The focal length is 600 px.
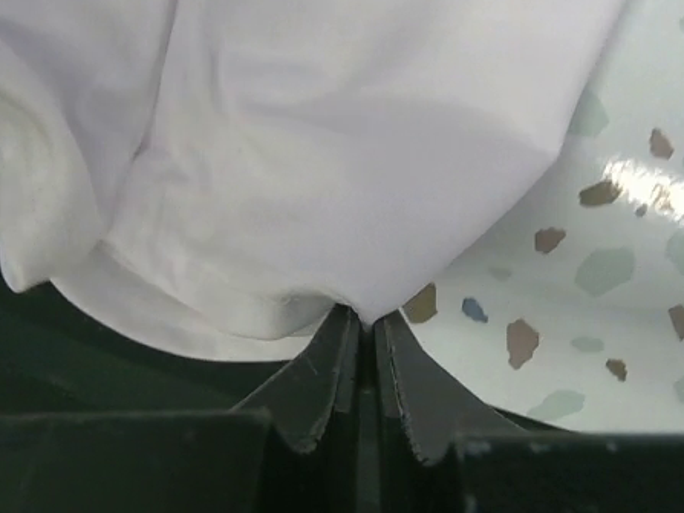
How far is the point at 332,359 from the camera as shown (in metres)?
0.103

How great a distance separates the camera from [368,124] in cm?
18.6

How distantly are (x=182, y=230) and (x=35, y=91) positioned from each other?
0.061 meters

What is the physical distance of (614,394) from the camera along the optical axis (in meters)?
0.218

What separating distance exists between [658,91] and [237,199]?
0.444ft

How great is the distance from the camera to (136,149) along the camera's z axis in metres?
0.213

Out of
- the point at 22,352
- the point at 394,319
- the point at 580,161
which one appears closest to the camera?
the point at 394,319

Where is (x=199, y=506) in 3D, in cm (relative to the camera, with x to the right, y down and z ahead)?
(-0.7, 1.3, 3.2)

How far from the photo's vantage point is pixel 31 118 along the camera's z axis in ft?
0.545

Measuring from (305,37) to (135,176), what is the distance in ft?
0.253

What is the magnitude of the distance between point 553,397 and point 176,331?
0.457ft

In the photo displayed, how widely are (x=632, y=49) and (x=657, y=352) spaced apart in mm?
105

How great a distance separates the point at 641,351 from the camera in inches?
8.22

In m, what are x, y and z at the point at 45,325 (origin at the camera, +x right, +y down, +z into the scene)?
(-0.130, 0.030, 0.270)

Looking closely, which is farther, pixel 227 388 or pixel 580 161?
pixel 227 388

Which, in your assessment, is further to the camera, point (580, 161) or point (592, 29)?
point (580, 161)

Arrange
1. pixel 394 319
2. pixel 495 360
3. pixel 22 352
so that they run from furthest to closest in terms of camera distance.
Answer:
pixel 22 352, pixel 495 360, pixel 394 319

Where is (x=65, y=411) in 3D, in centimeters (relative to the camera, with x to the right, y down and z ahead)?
(-12.8, 7.1, 28.5)

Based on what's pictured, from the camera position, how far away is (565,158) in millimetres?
190

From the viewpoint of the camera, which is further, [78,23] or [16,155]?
[78,23]

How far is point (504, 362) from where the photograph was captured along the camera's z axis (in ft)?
0.736

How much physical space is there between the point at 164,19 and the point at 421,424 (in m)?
0.174

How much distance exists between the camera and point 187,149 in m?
0.208
